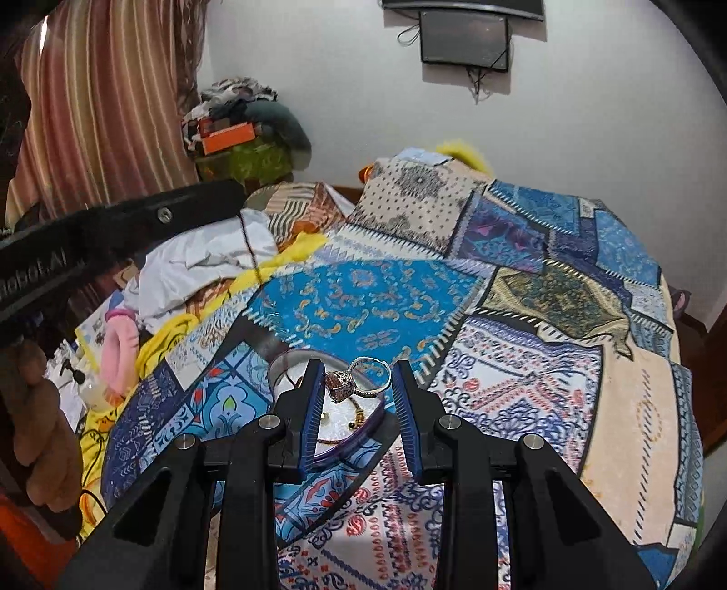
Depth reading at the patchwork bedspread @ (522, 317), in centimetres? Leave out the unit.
28.0
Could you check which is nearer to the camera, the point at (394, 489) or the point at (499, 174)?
point at (394, 489)
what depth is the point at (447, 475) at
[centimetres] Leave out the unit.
6.4
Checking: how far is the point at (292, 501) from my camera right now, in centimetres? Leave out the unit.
16.9
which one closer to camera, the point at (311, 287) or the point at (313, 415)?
point at (313, 415)
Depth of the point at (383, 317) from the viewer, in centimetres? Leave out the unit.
30.2
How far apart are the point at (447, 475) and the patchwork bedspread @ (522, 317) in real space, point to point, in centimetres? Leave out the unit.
27.4
